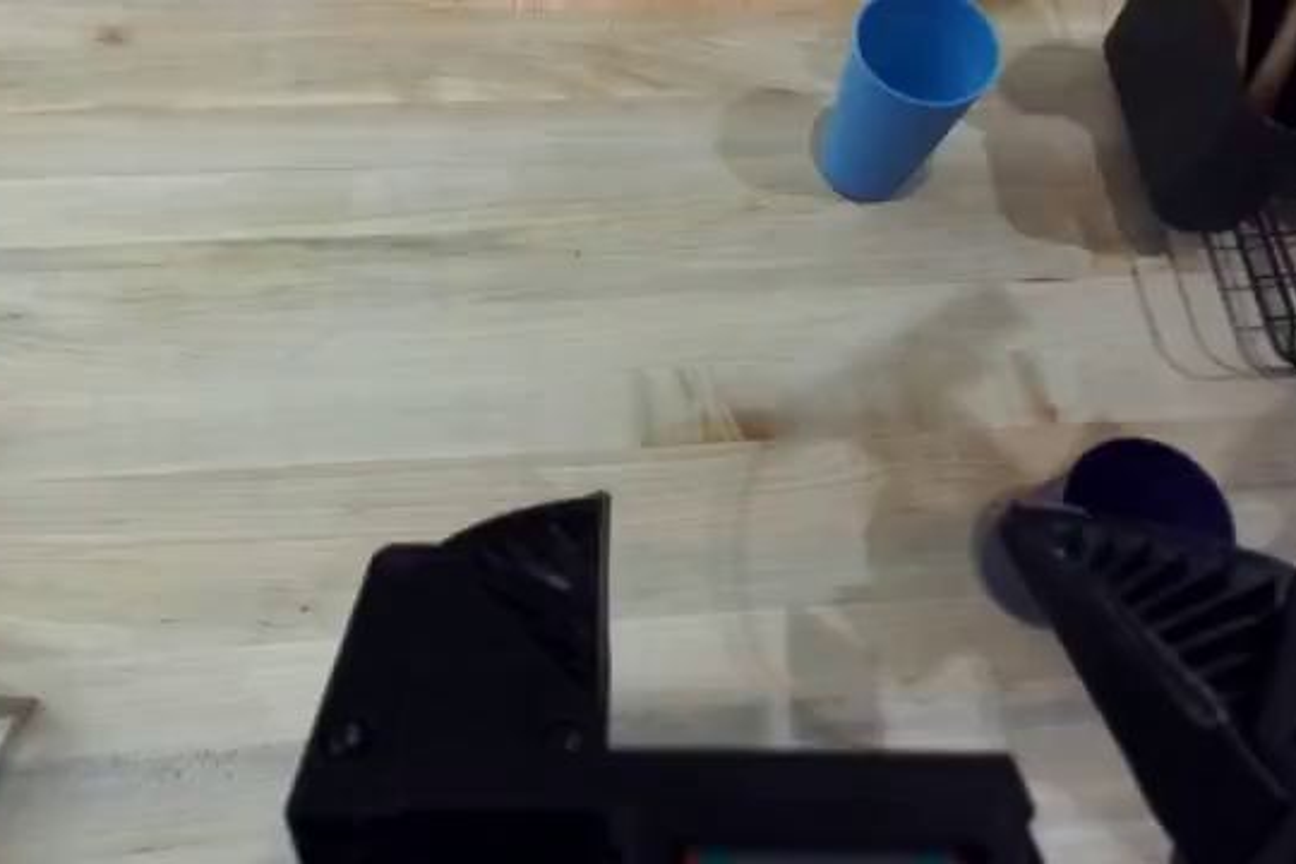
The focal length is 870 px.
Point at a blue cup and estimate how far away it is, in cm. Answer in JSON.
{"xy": [922, 61], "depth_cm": 49.1}
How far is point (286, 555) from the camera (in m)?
0.451
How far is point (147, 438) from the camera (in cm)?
46.6
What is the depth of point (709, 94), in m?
0.554
